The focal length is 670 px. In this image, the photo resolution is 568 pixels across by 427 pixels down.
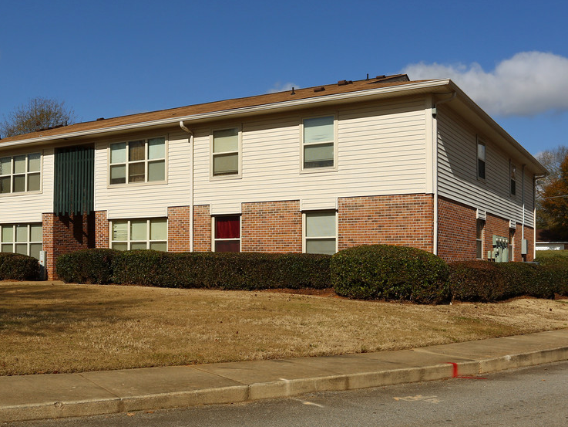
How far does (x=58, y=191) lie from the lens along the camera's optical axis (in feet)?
80.3

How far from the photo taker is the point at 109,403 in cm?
661

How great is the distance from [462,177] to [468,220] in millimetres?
1472

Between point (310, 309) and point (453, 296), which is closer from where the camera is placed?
point (310, 309)

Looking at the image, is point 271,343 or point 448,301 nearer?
point 271,343

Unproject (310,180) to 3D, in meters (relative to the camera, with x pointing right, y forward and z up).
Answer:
(0.75, 19.94, 0.98)

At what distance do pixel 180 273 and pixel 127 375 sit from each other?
11139 mm

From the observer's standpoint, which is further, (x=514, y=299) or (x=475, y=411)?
(x=514, y=299)

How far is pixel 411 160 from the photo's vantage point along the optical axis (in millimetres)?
18518

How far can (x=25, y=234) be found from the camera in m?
25.5

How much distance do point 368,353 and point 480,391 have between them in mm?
2220

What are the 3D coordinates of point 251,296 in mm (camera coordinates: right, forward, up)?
(-806, 16472, -2012)

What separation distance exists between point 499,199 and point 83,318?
18.8m

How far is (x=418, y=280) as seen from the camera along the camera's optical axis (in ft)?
51.7

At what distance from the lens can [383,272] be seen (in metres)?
16.0

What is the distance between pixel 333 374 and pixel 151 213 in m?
15.2

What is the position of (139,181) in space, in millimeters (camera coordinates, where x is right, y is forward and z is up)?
(-5037, 23024, 1128)

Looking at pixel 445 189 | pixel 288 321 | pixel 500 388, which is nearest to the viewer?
pixel 500 388

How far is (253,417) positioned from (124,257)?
14.2 m

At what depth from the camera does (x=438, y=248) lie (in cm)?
1841

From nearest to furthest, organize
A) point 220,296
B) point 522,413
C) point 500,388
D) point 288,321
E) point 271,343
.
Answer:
point 522,413 → point 500,388 → point 271,343 → point 288,321 → point 220,296

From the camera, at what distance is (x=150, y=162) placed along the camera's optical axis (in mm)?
22813

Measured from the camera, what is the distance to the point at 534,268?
2021 centimetres
